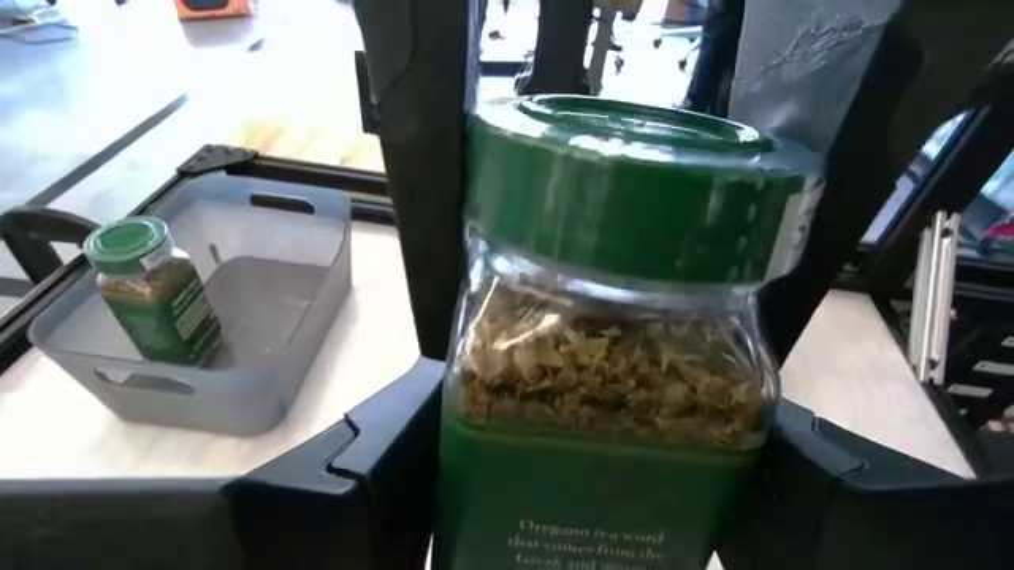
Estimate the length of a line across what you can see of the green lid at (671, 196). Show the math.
Real size ~ 4.1 cm
Edges: (467, 166), (808, 216)
Size in the image = sqrt((808 - 467)**2 + (216 - 166)**2) = 345 px
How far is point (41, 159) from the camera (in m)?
2.005
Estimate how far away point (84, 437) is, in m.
0.332
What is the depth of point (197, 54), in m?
2.898
